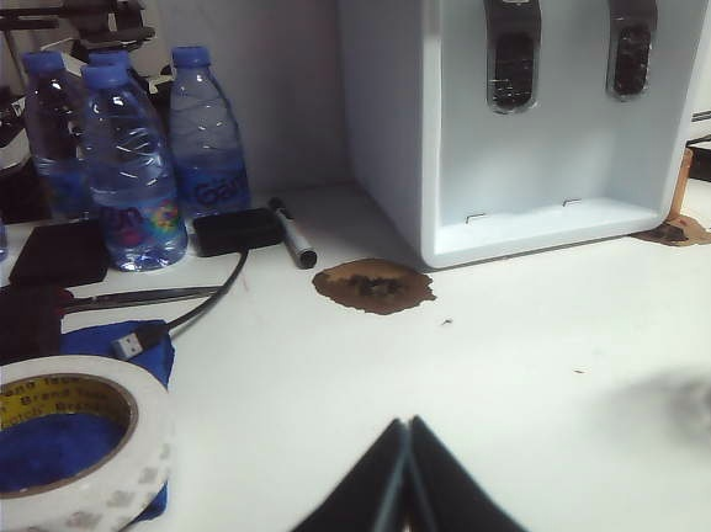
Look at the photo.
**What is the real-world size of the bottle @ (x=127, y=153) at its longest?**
About 16.2 cm.

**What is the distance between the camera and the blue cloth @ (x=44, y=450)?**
About 27.1 cm.

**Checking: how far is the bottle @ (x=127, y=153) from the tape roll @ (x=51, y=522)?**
About 30.8 cm.

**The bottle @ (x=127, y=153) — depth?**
About 44.9 cm.

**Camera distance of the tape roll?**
About 23.6 cm.

